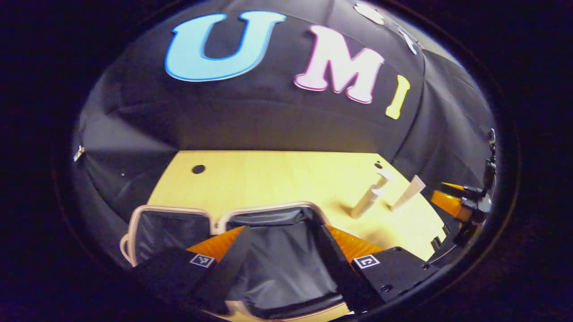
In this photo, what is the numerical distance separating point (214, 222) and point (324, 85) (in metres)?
0.527

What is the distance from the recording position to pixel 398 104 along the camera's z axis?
53.5cm

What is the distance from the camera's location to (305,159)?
618 millimetres

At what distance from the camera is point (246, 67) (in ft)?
0.951

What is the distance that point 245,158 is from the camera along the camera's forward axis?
558mm

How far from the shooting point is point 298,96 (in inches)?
16.33

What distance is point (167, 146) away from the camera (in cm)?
44.9

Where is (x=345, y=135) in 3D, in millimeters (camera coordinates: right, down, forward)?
(255, -150, 618)

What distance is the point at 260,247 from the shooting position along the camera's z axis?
0.256m

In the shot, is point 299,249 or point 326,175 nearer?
point 299,249

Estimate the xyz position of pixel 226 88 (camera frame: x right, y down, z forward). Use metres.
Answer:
(-0.180, -0.243, 0.330)

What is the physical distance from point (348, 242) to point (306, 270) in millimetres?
220

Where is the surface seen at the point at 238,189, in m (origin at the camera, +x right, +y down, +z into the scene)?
(-0.155, 0.088, 0.419)

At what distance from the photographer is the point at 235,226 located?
0.272 meters

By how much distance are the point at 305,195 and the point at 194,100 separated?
0.487 meters

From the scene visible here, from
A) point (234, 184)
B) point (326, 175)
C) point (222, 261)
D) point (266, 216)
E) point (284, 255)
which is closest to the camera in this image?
point (222, 261)

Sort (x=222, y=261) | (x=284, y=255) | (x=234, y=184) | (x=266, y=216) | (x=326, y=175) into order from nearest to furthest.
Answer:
(x=222, y=261) → (x=284, y=255) → (x=266, y=216) → (x=234, y=184) → (x=326, y=175)

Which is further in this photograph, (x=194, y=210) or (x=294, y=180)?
(x=294, y=180)

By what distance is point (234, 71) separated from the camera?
28.6 centimetres

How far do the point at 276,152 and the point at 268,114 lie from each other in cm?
21.6

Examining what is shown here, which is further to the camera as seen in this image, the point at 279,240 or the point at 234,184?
the point at 234,184

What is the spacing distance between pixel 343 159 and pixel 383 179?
1.290ft

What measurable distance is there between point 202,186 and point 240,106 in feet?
1.011
